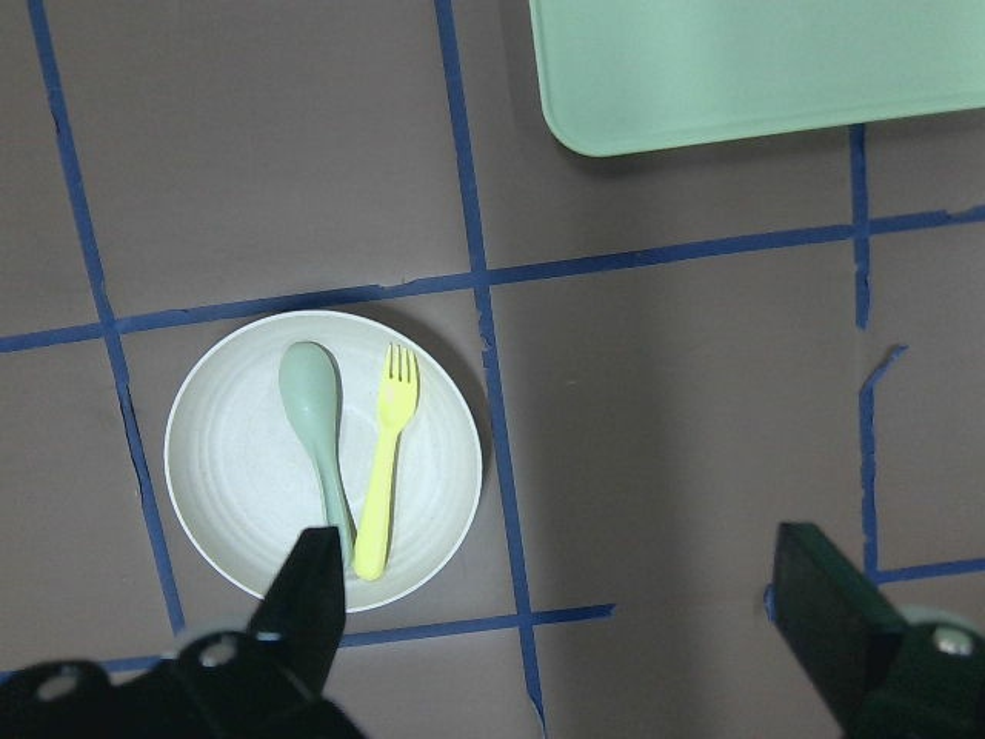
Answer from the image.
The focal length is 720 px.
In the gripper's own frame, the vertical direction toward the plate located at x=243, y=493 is down.
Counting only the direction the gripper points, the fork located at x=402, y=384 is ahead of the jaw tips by 29.0 centimeters.
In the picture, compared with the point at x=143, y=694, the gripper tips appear higher.
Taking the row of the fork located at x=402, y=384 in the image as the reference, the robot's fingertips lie below it.
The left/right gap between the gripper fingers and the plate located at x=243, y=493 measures 19.0 centimeters left.
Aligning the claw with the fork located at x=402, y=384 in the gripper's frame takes 8.2 centimeters left and 3.2 centimeters down.
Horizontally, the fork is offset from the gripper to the left.
